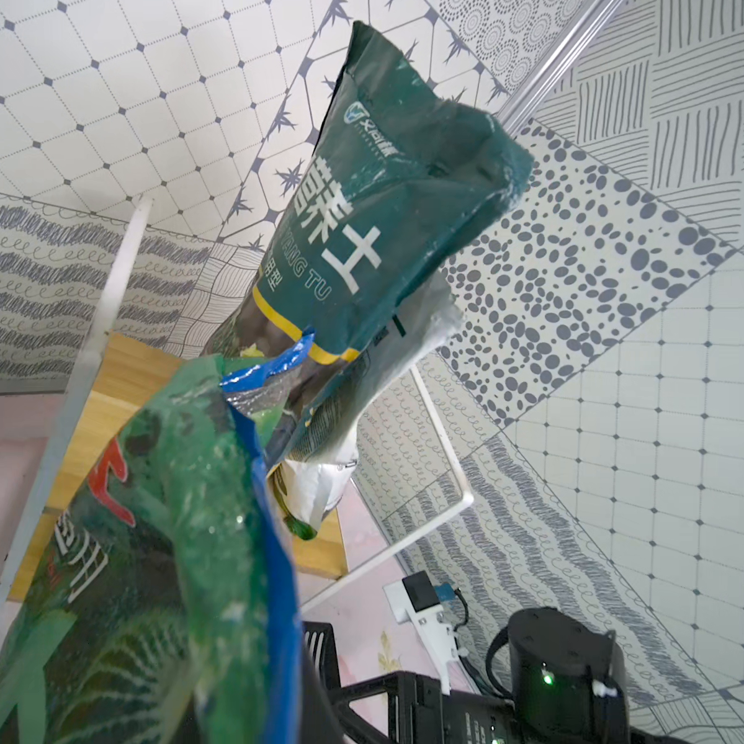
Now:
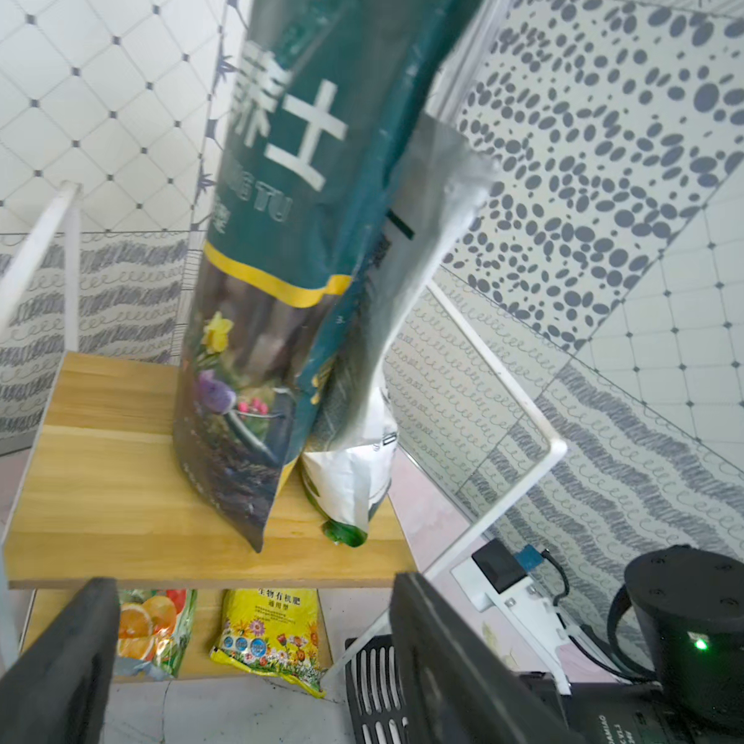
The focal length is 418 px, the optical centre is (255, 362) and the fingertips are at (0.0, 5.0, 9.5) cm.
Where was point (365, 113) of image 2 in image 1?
[395, 261]
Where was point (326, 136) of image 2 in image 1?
[366, 260]
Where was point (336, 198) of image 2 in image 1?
[364, 304]
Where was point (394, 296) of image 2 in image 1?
[383, 370]
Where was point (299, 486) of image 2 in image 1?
[271, 484]
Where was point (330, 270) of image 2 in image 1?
[347, 345]
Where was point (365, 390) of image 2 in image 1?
[346, 426]
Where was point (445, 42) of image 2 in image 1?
[452, 245]
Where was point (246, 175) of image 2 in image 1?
[303, 260]
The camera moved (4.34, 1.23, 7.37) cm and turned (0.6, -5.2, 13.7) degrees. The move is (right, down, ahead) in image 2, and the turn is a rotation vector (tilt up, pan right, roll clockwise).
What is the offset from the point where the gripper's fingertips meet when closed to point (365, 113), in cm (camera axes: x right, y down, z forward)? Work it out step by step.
In image 1: (395, 261)
Lens distortion: small
Without the rotation = (395, 261) rotated by (-0.6, 5.2, -13.7) degrees = (409, 227)
Shift in y = 227 - 113 = 114 px
Pixels from centre = 227 - 362 = -135 px
Depth = (focal length · move down - pixels from centre · move ahead) / shift = (418 · 1.23 - (-135) · 7.37) / 114 = (514.14 - (-994.95)) / 114 = 1509.09 / 114 = 13.2 cm
Right of the camera ≈ 3.5 cm
Down from the camera ≈ -7.4 cm
From the fingertips = (right, down, depth) - fingertips = (3.5, -7.4, 13.2) - (0.0, 5.0, 9.5) = (3.5, -12.4, 3.7) cm
If I closed now, would that point be between the fingertips? no
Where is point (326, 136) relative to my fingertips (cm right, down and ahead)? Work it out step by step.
In image 1: (366, 260)
Lens distortion: small
Without the rotation = (366, 260) rotated by (-0.6, 5.2, -13.7) degrees = (379, 234)
Shift in y = 234 - 136 = 98 px
Pixels from centre = 234 - 362 = -128 px
Depth = (focal length · move down - pixels from centre · move ahead) / shift = (418 · 1.23 - (-128) · 7.37) / 98 = (514.14 - (-943.36)) / 98 = 1457.5 / 98 = 14.9 cm
Right of the camera ≈ 2.6 cm
Down from the camera ≈ -7.6 cm
From the fingertips = (right, down, depth) - fingertips = (2.6, -7.6, 14.9) - (0.0, 5.0, 9.5) = (2.6, -12.6, 5.4) cm
If I closed now, would that point be between the fingertips? no
